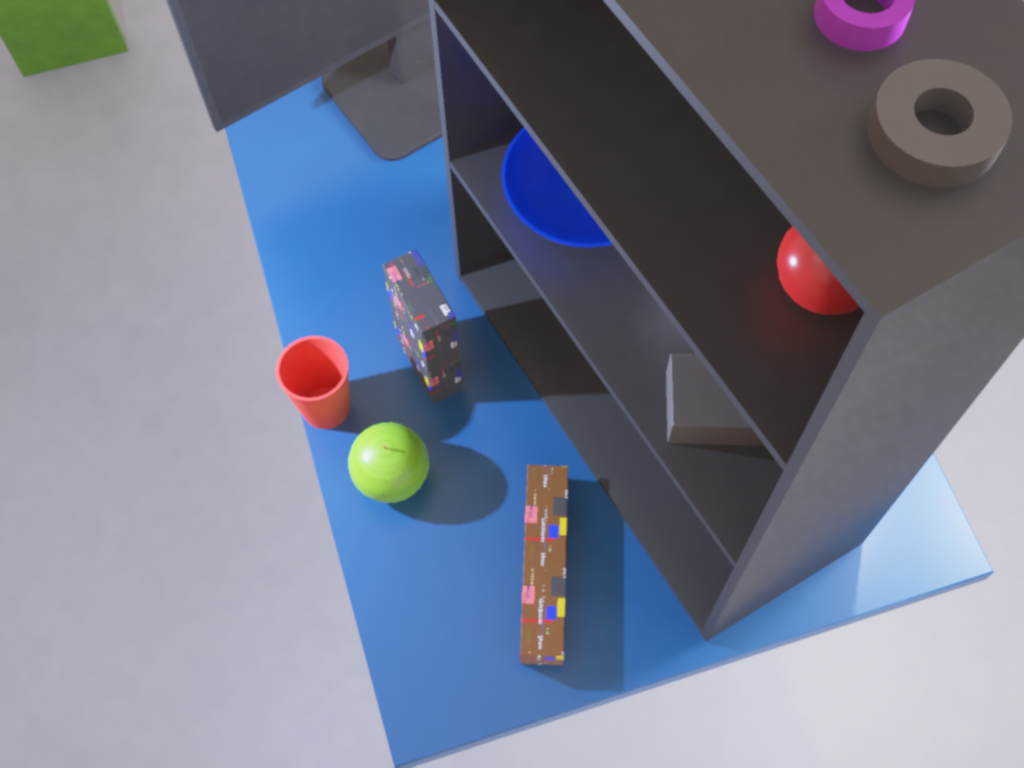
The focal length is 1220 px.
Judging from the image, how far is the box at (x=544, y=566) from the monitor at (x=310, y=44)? My estimate is 2.1ft.
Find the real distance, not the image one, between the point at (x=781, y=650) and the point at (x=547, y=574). 3.5ft or so.
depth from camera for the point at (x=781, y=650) 7.1ft, roughly.
